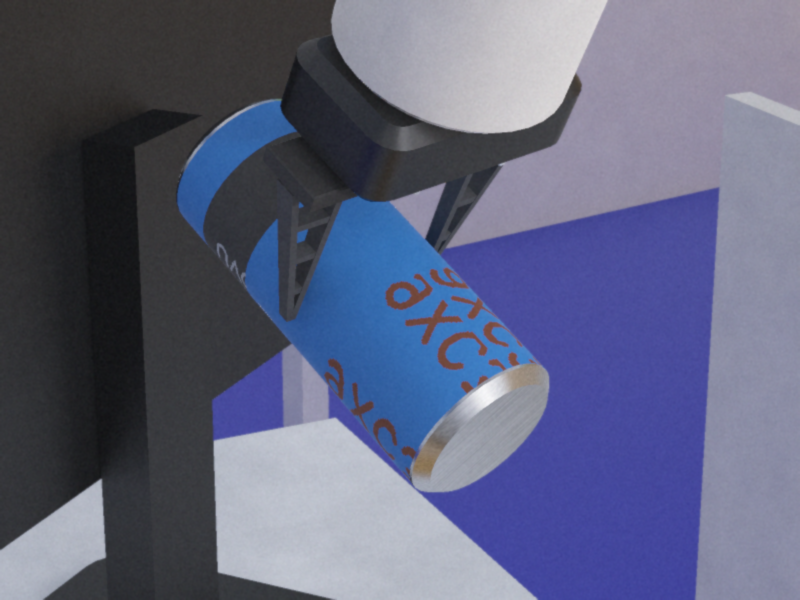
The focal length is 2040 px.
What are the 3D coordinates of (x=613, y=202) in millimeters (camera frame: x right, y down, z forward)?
(447, -204, 4258)

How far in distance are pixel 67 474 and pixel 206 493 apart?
0.08m

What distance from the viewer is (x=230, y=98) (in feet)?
3.12

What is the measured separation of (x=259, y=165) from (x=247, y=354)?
1.230ft

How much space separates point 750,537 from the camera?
1386mm

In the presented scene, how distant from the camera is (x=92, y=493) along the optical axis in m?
1.17

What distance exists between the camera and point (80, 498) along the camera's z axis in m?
1.16

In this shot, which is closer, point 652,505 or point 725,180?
point 725,180

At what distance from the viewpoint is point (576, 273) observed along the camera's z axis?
3.90 meters

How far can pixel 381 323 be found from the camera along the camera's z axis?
1.989 ft

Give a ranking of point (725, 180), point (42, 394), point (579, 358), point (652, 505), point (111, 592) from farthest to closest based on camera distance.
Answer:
1. point (579, 358)
2. point (652, 505)
3. point (725, 180)
4. point (111, 592)
5. point (42, 394)

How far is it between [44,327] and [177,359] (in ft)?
0.24

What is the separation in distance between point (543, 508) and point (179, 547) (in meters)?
2.06

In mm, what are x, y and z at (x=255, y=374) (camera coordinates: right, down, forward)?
(-243, 125, 3420)

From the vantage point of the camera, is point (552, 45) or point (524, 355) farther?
point (524, 355)

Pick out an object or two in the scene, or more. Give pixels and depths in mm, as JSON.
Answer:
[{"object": "can", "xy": [371, 313], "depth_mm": 608}]

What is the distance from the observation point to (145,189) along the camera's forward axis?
2.760ft

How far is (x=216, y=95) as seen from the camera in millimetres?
937
